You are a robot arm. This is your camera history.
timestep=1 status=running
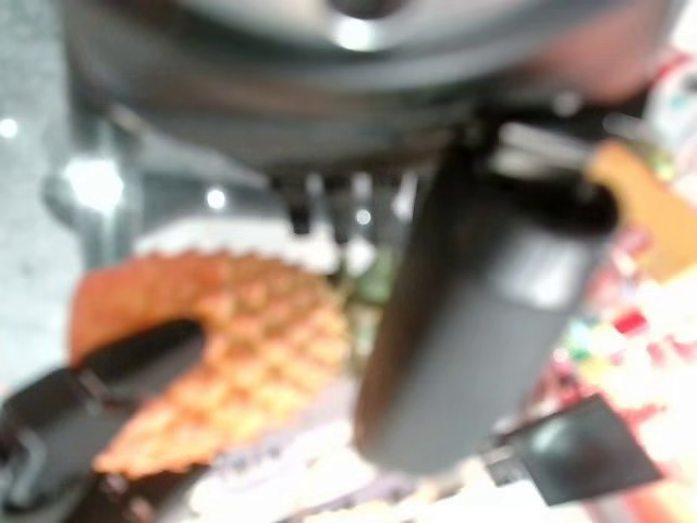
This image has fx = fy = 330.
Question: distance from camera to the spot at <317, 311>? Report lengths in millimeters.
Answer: 168

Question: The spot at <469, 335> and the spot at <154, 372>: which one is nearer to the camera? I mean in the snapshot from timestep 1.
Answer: spot at <469, 335>

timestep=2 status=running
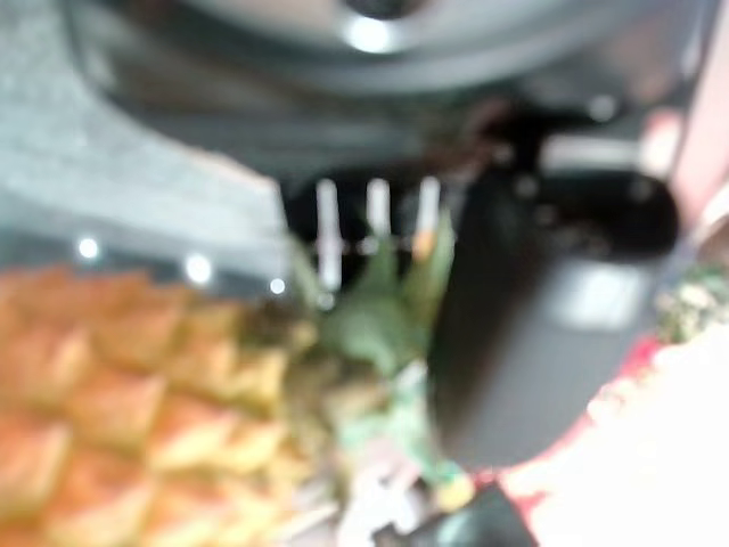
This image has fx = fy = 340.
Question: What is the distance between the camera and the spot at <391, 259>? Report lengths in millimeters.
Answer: 95

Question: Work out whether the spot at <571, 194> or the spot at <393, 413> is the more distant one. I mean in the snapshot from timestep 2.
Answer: spot at <393, 413>

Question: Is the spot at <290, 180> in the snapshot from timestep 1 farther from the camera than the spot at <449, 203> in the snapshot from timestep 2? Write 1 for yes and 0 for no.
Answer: 1

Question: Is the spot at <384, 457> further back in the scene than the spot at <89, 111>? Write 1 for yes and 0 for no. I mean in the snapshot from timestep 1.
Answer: 0

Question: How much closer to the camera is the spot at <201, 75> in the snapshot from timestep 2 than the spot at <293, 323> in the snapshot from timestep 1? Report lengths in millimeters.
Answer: 116

